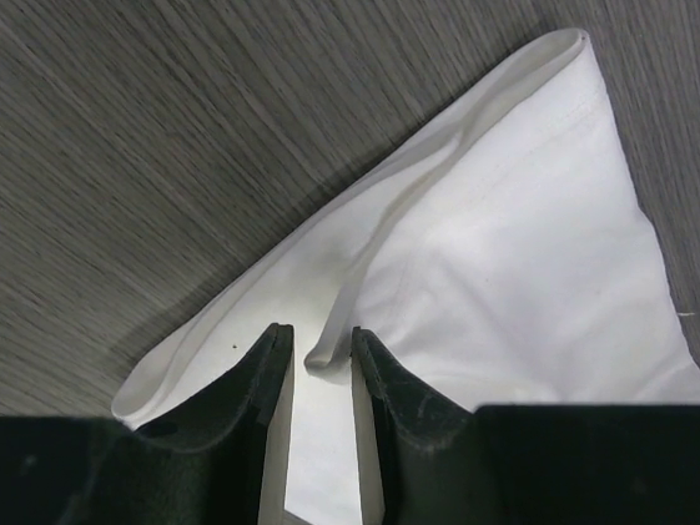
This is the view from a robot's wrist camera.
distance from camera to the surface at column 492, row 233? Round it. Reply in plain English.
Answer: Along the camera's viewing axis, the surface at column 492, row 233 is 19 centimeters out.
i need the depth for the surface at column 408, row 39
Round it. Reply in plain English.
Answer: In camera coordinates, the surface at column 408, row 39 has a depth of 15 centimeters.
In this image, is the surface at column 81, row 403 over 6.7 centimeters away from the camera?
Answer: Yes
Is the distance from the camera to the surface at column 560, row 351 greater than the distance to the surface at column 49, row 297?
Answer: Yes
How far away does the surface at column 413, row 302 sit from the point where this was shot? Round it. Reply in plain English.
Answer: The z-distance from the camera to the surface at column 413, row 302 is 17 centimeters.
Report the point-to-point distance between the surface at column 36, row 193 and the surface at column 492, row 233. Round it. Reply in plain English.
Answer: A straight line from the surface at column 36, row 193 to the surface at column 492, row 233 would be 15 centimeters long.
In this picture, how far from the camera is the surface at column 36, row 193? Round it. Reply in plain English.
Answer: Measured from the camera, the surface at column 36, row 193 is 13 centimeters away.
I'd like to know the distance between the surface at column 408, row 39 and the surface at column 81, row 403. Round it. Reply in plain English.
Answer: The surface at column 81, row 403 lies at a distance from the surface at column 408, row 39 of about 16 centimeters.
